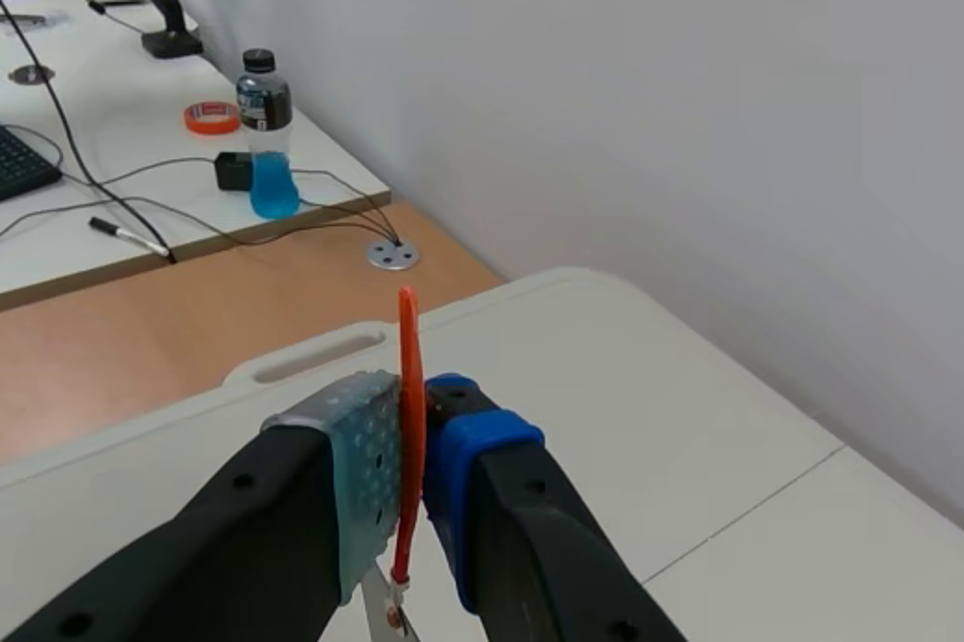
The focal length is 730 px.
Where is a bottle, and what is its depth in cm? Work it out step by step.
Position in the image: (262, 93)
Edge pixels: (258, 48), (279, 217)
Apparent size = √((279 - 258)² + (217 - 48)²) = 170 px
Actual size ≈ 22.4 cm
Distance = focal length · actual size / apparent size = 730 · 22.4 / 170 = 96.2 cm
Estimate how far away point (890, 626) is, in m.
0.42
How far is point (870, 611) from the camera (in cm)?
43.1
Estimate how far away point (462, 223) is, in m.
1.02
